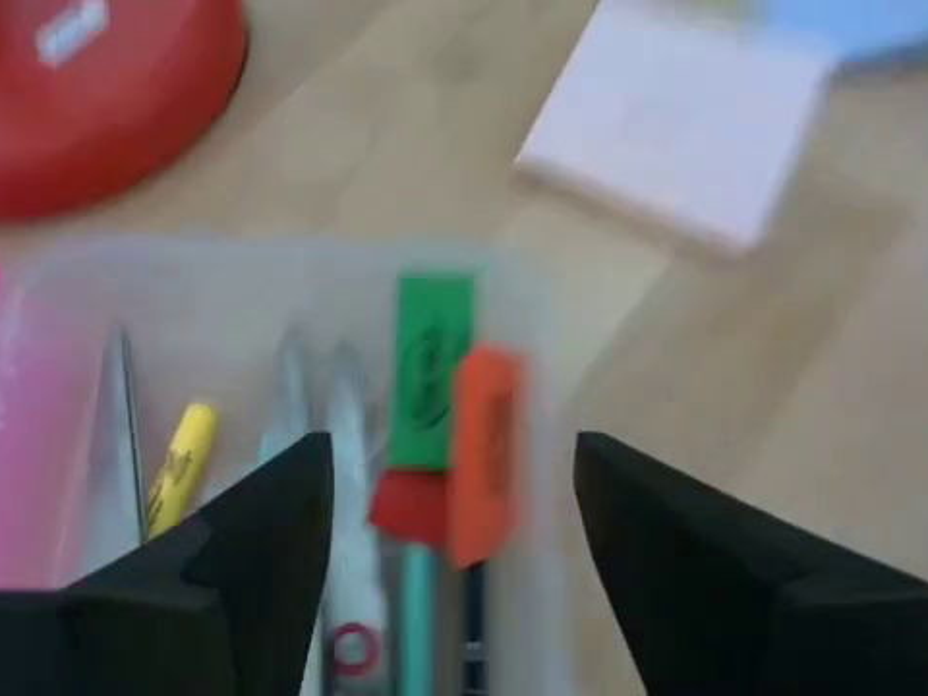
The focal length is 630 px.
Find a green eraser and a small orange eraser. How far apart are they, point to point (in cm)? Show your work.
Green eraser: at (437, 292), depth: about 15.5 cm
Small orange eraser: at (488, 383), depth: about 14.3 cm
Offset in the image plane: about 2.4 cm
Depth offset = 15.5 - 14.3 = 1.2 cm
Distance = sqrt(offset in the image plane^2 + depth offset^2) = sqrt(2.4^2 + 1.2^2) = 2.7 cm
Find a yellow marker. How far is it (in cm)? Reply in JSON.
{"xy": [174, 482], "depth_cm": 15.6}
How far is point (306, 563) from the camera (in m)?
0.086
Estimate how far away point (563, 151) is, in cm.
19.7
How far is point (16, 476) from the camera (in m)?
0.146
